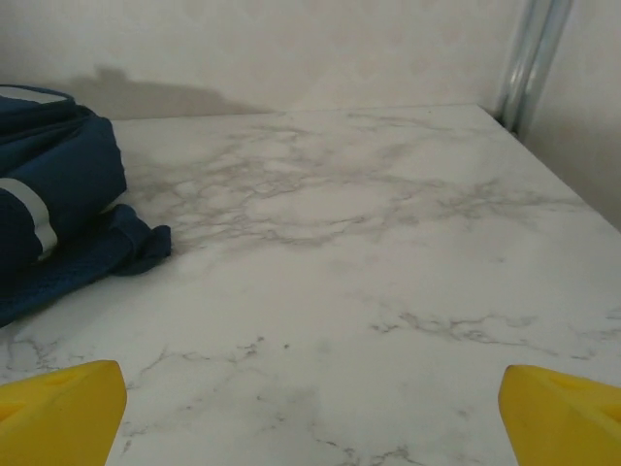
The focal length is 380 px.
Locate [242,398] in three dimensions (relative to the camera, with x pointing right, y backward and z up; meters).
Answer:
(-0.034, -0.190, -0.081)

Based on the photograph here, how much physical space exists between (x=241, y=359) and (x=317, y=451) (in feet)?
0.206

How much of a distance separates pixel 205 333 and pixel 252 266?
60 mm

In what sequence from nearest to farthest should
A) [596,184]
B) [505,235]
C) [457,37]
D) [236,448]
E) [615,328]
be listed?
[236,448] < [615,328] < [505,235] < [596,184] < [457,37]

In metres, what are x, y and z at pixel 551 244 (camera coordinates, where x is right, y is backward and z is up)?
(0.176, -0.276, -0.006)

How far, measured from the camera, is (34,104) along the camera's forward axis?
0.283 m

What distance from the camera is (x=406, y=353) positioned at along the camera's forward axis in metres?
0.208

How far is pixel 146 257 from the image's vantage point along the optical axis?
0.255 meters

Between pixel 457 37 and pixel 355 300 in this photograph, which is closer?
pixel 355 300

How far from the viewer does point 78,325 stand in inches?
8.95

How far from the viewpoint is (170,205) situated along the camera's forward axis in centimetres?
32.5

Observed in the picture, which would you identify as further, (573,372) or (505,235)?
(505,235)

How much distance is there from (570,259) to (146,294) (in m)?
0.288

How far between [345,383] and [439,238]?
0.459 ft

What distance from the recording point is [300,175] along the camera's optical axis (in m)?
0.361

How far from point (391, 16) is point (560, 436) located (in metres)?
0.447

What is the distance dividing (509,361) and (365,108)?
367mm

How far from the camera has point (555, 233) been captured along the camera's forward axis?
286mm

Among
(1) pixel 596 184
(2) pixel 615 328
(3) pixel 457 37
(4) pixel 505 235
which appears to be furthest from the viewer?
(3) pixel 457 37

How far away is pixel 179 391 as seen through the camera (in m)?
0.193

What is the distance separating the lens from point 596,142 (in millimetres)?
361

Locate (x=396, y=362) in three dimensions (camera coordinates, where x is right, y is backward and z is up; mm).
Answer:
(46, -204, -68)

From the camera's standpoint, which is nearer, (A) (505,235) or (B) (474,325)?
(B) (474,325)
